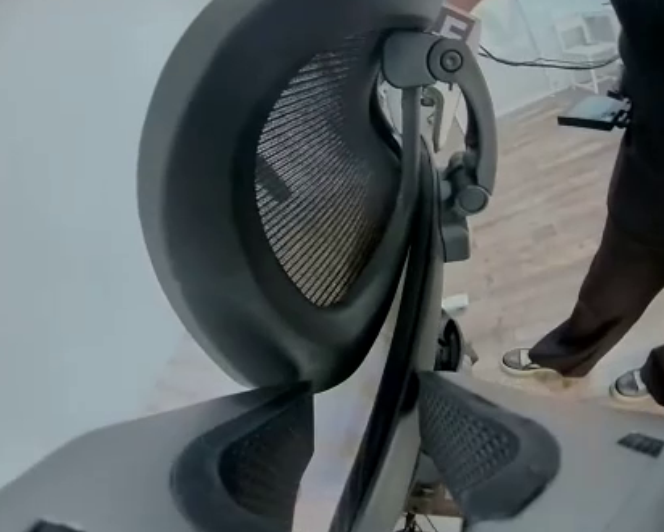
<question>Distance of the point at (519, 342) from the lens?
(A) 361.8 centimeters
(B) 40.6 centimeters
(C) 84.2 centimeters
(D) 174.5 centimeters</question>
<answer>C</answer>
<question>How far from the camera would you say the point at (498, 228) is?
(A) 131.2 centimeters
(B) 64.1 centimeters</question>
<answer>A</answer>
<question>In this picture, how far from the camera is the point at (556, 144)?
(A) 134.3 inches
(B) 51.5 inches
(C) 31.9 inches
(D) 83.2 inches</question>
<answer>B</answer>
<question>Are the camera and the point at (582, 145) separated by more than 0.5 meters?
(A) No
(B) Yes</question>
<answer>B</answer>
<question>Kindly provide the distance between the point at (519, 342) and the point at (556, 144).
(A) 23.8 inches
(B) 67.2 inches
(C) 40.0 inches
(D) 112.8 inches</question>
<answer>B</answer>
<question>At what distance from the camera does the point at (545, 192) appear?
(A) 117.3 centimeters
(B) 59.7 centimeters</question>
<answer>A</answer>
